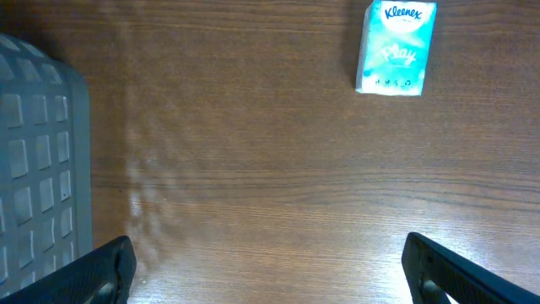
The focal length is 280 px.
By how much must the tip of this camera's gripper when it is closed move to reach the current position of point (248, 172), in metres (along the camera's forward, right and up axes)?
(0.194, -0.023, 0.013)

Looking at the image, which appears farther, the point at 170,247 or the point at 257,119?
the point at 170,247

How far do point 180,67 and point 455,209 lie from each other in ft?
1.03

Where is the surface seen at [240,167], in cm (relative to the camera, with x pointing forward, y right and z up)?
(28.9, -3.2, -1.6)

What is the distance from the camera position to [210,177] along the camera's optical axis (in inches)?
11.57

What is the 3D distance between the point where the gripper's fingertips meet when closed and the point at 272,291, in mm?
252

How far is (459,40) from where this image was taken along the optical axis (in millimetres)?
250

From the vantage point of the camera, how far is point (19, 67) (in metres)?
0.21

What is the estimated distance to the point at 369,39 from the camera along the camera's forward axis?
0.760 ft

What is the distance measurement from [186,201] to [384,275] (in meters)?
0.23

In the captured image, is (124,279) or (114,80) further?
(114,80)

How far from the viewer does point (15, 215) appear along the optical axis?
0.20 m

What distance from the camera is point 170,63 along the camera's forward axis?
0.903 ft

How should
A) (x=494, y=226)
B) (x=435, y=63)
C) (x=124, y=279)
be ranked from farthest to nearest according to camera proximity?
(x=494, y=226), (x=435, y=63), (x=124, y=279)

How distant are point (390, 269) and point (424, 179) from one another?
106 millimetres

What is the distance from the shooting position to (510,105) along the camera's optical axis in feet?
0.84

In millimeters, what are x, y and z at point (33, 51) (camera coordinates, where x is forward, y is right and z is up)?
(231, -203, 86)

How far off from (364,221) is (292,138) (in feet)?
0.38

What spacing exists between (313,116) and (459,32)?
152 mm

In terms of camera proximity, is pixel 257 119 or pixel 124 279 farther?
pixel 257 119

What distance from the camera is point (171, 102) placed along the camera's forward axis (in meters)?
0.28

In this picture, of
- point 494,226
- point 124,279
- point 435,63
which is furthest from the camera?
point 494,226

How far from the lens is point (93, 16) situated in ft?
0.90

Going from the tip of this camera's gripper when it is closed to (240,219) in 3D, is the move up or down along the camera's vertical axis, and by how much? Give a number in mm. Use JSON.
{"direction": "down", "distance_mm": 40}

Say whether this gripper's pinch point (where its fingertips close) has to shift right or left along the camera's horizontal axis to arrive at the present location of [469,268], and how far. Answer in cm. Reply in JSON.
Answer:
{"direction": "right", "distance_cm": 5.3}

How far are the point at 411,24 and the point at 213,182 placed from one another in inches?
9.29

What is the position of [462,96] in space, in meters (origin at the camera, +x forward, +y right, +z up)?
(0.258, 0.183, 0.053)
